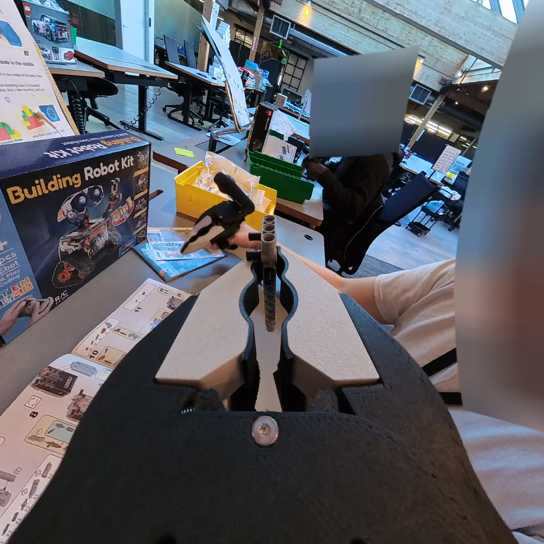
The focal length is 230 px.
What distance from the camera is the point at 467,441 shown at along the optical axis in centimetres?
28.6

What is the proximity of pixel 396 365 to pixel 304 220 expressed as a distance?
95.7cm

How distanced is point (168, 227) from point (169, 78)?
119.88 inches

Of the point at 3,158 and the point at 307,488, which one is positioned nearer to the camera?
the point at 307,488

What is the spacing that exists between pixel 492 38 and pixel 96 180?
281.30 inches

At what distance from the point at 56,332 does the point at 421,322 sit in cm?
59.1

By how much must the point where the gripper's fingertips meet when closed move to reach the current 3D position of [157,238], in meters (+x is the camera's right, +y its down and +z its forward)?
(-0.283, -0.069, 0.415)

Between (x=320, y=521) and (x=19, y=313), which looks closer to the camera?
(x=320, y=521)

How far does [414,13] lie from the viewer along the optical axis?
4305 mm

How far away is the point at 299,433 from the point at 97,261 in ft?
1.627

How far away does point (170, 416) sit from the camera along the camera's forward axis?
0.184 feet

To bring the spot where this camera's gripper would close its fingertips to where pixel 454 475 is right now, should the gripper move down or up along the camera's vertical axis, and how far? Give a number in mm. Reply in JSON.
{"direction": "down", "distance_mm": 56}

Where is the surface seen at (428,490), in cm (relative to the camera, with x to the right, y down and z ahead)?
(2.9, 4.0, 4.2)

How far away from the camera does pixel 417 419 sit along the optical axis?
5.5 centimetres

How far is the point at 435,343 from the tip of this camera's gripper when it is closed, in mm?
375

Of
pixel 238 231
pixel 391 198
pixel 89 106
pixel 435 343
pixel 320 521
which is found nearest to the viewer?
pixel 320 521

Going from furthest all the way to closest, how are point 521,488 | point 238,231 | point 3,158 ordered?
point 238,231
point 3,158
point 521,488

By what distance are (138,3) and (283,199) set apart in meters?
6.922

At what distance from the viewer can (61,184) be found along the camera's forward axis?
0.951ft

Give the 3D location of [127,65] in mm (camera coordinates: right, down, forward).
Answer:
(-1290, -1837, 2031)

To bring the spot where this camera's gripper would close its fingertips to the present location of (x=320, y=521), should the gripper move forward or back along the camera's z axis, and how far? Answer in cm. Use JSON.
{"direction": "back", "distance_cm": 11.4}

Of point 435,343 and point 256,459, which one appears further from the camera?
point 435,343

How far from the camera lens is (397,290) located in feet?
1.464

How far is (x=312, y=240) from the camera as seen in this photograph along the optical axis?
2.791ft

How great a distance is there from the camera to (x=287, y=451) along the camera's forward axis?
4.7 centimetres

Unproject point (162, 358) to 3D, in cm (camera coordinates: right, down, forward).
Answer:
(-3.4, 2.7, 7.0)

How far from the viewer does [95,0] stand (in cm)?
396.6
